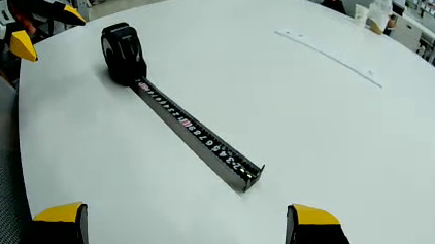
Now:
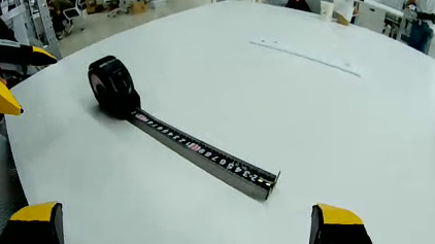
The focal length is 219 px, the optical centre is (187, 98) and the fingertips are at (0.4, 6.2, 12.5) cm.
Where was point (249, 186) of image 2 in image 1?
[230, 174]
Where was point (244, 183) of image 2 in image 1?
[226, 170]
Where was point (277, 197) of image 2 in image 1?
[258, 191]
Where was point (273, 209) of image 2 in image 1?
[252, 202]
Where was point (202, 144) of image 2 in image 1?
[194, 121]
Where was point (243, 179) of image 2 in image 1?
[225, 165]
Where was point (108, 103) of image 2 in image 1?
[115, 68]
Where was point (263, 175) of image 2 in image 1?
[246, 165]
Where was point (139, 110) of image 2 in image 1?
[144, 79]
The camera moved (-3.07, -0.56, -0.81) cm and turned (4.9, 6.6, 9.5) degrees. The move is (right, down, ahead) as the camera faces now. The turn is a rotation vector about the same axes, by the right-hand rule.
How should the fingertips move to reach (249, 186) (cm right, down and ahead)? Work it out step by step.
In image 1: (230, 174)
Lens distortion: too large to triangulate
Depth ≈ 19.9 cm
Right of the camera ≈ 6.2 cm
Down from the camera ≈ 8.8 cm
From the fingertips = (right, down, depth) - fingertips = (6.2, 8.8, 19.9) - (0.4, 6.2, 12.5) = (5.8, 2.6, 7.4) cm
Between the fingers? no
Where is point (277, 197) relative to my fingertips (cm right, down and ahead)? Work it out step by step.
In image 1: (258, 191)
Lens distortion: too large to triangulate
Depth ≈ 19.1 cm
Right of the camera ≈ 9.0 cm
Down from the camera ≈ 9.9 cm
From the fingertips = (right, down, depth) - fingertips = (9.0, 9.9, 19.1) - (0.4, 6.2, 12.5) = (8.6, 3.7, 6.6) cm
Between the fingers? no
